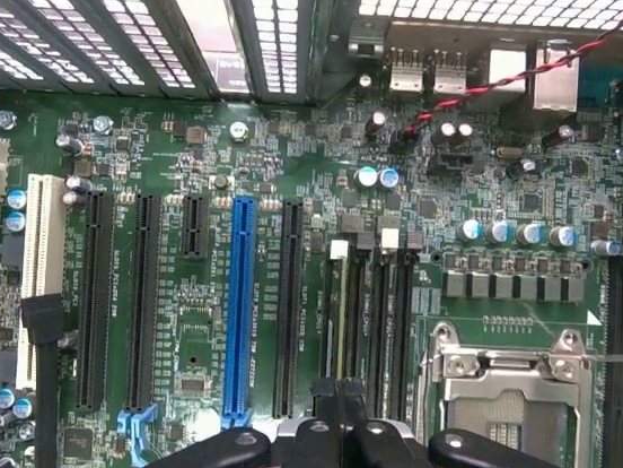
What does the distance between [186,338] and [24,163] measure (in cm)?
10.3

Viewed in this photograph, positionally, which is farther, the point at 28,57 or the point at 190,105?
the point at 190,105

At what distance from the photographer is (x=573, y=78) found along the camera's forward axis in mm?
169

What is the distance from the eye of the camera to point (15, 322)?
7.37 inches

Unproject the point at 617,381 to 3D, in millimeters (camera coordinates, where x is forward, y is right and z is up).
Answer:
(192, 133, -64)

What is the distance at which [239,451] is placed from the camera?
0.09m

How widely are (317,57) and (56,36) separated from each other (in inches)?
3.28

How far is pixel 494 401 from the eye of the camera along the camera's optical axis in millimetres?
190

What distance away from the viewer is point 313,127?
0.635 feet

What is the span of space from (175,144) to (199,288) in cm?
6.3

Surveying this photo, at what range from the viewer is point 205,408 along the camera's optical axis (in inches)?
7.42

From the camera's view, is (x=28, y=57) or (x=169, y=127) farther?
(x=169, y=127)

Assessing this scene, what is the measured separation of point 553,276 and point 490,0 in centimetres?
11.6

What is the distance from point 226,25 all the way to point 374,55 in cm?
6.6

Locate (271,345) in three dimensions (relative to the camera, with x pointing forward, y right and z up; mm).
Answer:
(191, -17, -48)

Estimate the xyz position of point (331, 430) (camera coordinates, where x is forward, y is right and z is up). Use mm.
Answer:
(106, 5, -47)

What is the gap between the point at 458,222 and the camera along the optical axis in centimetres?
19.5

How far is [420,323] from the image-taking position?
193 millimetres

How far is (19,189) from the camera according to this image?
18.8cm

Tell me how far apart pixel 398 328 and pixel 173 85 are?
13.6 centimetres
